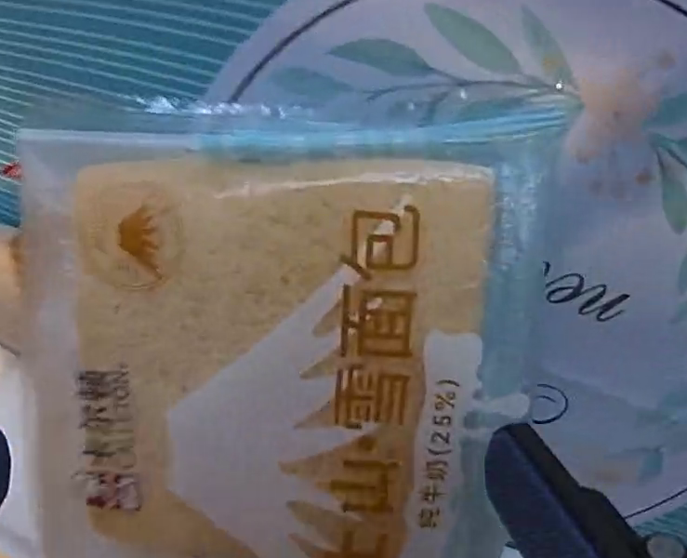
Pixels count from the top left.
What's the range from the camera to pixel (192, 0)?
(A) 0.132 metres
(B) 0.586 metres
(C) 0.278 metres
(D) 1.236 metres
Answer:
A
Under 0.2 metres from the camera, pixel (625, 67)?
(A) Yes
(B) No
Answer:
A
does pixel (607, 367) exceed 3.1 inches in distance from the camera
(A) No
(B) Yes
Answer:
B
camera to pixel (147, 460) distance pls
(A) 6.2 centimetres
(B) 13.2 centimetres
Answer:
B
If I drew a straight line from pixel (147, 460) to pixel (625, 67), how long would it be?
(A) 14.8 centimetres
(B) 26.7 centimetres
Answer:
A
